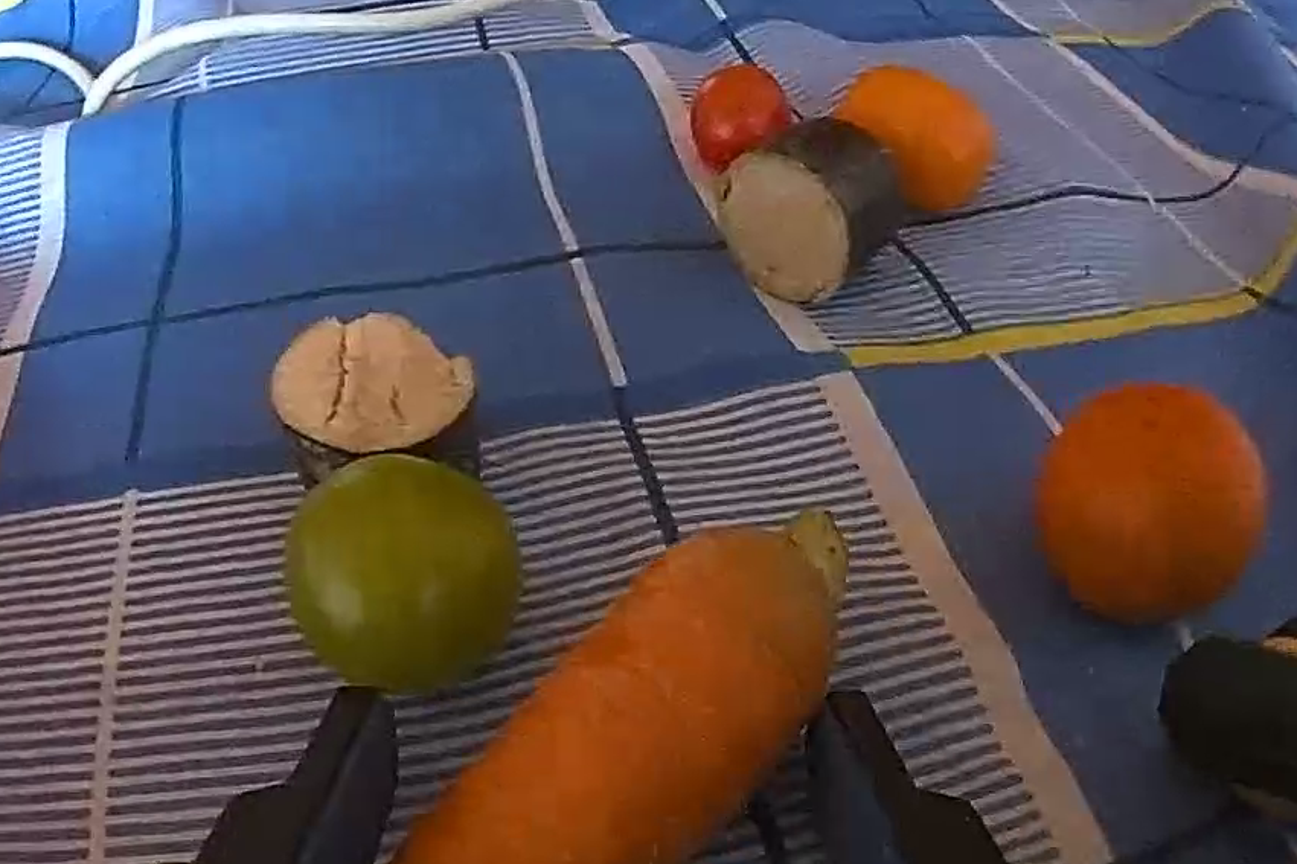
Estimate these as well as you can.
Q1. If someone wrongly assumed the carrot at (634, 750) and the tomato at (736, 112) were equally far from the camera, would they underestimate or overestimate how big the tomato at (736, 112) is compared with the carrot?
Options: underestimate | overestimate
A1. underestimate

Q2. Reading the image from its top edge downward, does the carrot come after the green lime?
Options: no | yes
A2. yes

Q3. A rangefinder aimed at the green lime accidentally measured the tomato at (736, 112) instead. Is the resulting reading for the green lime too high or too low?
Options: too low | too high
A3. too high

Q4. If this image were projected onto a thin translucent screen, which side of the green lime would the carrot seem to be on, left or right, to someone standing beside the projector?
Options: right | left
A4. right

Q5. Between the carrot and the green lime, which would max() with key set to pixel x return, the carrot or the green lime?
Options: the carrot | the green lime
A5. the carrot

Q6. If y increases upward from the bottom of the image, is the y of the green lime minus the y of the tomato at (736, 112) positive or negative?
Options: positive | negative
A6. negative

